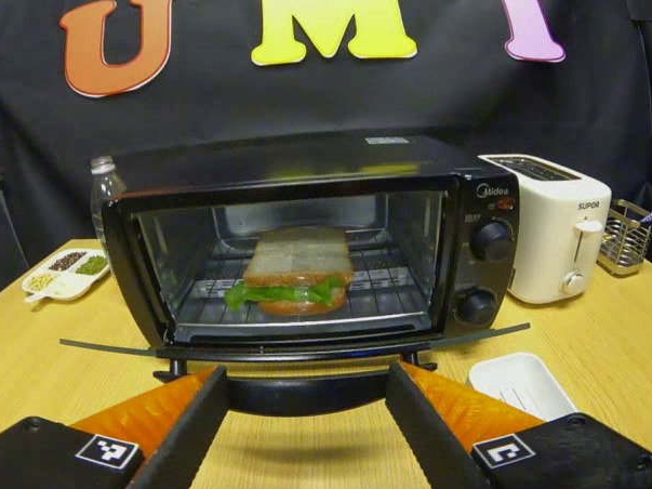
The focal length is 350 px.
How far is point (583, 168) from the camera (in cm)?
63.0
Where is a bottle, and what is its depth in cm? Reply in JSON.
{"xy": [107, 185], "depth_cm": 36.0}
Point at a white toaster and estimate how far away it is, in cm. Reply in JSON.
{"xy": [563, 198], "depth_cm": 27.4}
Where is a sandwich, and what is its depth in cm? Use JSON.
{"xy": [300, 272], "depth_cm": 29.9}
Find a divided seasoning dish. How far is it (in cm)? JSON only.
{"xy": [64, 274], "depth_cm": 44.2}
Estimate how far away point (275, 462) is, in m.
0.198
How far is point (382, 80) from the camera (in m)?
0.587
